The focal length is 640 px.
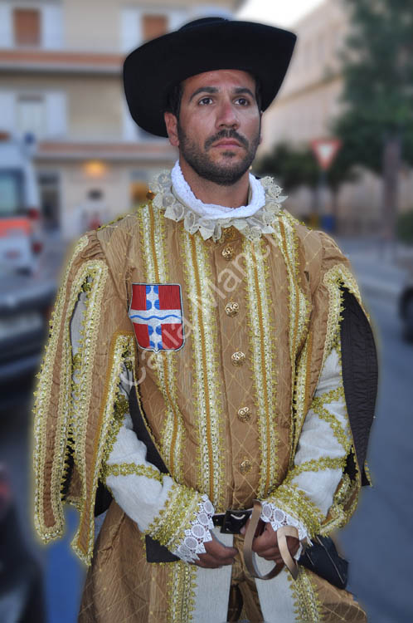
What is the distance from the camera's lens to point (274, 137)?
47562mm

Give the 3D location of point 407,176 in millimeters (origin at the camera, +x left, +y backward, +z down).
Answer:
(-9098, -29094, -6097)

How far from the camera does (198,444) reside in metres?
1.73

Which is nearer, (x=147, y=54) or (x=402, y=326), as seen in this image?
(x=147, y=54)

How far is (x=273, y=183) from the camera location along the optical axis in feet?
6.39

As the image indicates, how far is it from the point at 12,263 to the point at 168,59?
10.4 meters

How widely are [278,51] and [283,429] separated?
1055mm

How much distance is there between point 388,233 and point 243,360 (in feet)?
70.8

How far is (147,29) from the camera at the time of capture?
1023 inches

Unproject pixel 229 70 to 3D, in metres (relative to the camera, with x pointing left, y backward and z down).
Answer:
(-0.06, -1.78, -0.67)

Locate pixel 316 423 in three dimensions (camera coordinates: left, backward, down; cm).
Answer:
(-31, -182, 32)

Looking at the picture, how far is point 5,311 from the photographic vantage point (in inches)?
209

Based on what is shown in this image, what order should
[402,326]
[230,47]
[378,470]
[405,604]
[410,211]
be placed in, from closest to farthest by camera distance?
[230,47]
[405,604]
[378,470]
[402,326]
[410,211]

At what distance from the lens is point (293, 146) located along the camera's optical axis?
35.7m

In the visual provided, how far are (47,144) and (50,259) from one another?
7.64 m

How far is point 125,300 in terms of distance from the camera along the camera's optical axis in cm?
174

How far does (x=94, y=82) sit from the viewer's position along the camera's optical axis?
2606 centimetres

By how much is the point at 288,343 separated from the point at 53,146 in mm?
25675

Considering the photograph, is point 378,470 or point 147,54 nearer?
point 147,54

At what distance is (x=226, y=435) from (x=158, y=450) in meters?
0.19

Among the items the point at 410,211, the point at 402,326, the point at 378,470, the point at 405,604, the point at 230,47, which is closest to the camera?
the point at 230,47

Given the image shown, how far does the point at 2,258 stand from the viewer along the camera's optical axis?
11.3 metres

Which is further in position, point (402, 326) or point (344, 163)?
point (344, 163)
